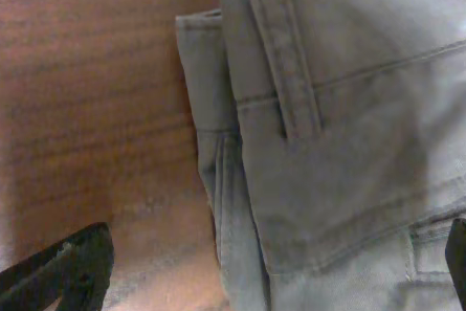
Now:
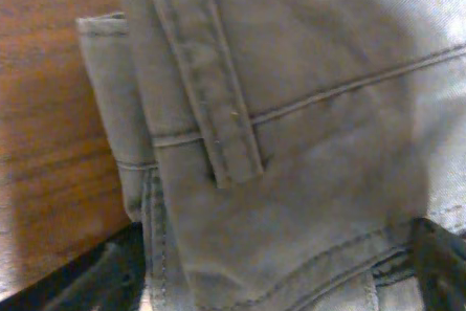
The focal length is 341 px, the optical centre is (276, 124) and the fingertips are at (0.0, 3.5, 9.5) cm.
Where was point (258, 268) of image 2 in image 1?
[313, 214]
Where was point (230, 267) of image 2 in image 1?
[292, 212]
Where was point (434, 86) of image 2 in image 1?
[451, 70]
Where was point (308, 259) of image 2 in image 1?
[356, 212]
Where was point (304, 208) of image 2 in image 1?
[353, 165]
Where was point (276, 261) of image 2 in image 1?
[329, 210]
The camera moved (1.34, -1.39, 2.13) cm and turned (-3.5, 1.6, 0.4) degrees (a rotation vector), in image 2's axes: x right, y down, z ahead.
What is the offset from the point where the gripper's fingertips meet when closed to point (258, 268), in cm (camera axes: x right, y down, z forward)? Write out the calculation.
Match in image 1: (313, 214)
Lens distortion: small
With the camera's turn undone = (313, 214) rotated by (3.5, -1.6, -0.4) degrees = (303, 192)
Shift in y = 192 - 268 = -76 px
Pixels from centre = 192 - 124 = 68 px
Depth = (focal length × move down - pixels from centre × move ahead) / shift = (341 × (-1.39) - 68 × 2.13) / (-76) = (-473.99 - 144.84) / (-76) = -618.83 / (-76) = 8.1 cm
Right of the camera = (x - centre x) × depth / focal length = (258 - 276) × 8.1 / 341 = -0.4 cm
Down from the camera = (y - centre y) × depth / focal length = (268 - 124) × 8.1 / 341 = 3.4 cm
From the fingertips = (right, down, depth) - fingertips = (-0.4, 3.4, 8.1) - (0.0, 3.5, 9.5) = (-0.4, -0.1, -1.4) cm
Between the fingers? yes
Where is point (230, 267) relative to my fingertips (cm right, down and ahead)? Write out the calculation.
Match in image 1: (292, 212)
Lens distortion: small
With the camera's turn undone = (292, 212) rotated by (3.5, -1.6, -0.4) degrees = (283, 190)
Shift in y = 190 - 267 = -77 px
Pixels from centre = 190 - 124 = 66 px
Depth = (focal length × move down - pixels from centre × move ahead) / shift = (341 × (-1.39) - 66 × 2.13) / (-77) = (-473.99 - 140.58) / (-77) = -614.57 / (-77) = 8.0 cm
Right of the camera = (x - centre x) × depth / focal length = (230 - 276) × 8.0 / 341 = -1.1 cm
Down from the camera = (y - centre y) × depth / focal length = (267 - 124) × 8.0 / 341 = 3.4 cm
From the fingertips = (right, down, depth) - fingertips = (-1.1, 3.4, 8.0) - (0.0, 3.5, 9.5) = (-1.1, -0.1, -1.5) cm
Between the fingers? yes
